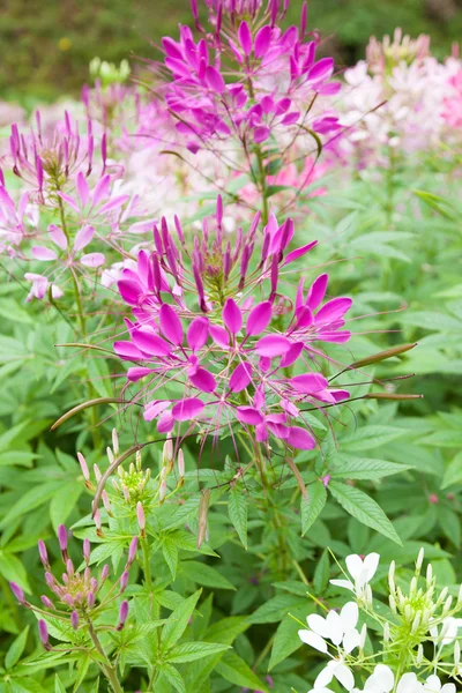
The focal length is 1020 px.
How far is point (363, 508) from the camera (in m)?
0.699
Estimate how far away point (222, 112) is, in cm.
84.3
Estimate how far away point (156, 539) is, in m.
0.708
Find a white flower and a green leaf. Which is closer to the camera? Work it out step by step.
White flower: at (333, 630), depth ≈ 60.9 cm
Green leaf: at (363, 468), depth ≈ 72.5 cm
Comparison: 60.9 < 72.5
Closer to the camera: white flower
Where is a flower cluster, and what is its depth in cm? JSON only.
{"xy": [230, 333], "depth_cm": 63.7}
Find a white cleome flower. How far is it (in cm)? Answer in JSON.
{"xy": [359, 573], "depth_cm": 62.4}
